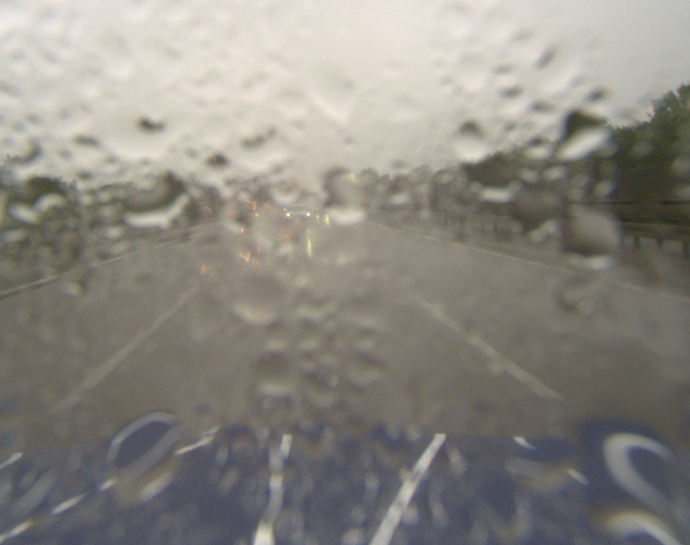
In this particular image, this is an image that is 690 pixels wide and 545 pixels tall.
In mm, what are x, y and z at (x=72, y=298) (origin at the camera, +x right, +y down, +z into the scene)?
(-5262, 507, 8180)

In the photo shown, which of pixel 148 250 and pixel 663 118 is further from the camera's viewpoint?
pixel 663 118

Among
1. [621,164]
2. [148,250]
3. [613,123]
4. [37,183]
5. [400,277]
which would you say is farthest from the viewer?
[613,123]

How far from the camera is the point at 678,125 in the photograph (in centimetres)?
3712

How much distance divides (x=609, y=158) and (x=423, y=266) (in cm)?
4119

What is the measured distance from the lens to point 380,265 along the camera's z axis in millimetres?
11983

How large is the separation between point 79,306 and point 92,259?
849cm

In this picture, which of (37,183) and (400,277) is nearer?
(400,277)

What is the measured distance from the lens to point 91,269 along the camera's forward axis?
12.4m

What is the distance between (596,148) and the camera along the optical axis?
48.8 m

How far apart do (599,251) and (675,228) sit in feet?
2.89

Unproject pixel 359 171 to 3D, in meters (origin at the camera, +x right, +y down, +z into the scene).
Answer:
(0.07, -0.63, 2.75)

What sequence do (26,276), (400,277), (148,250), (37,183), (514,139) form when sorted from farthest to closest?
(514,139), (37,183), (148,250), (26,276), (400,277)

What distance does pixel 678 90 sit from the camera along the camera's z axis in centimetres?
3690

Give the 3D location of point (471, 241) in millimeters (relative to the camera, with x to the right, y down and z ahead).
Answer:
(3114, -853, 12080)

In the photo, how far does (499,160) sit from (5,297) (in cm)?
6521

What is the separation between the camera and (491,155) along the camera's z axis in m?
71.4

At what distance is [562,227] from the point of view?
1446 centimetres

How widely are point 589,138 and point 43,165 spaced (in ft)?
167

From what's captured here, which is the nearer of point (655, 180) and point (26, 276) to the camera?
point (26, 276)

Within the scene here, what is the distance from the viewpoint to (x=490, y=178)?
69832 mm

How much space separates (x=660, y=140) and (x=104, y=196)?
47.0 meters

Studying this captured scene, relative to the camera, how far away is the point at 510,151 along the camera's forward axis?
2566 inches
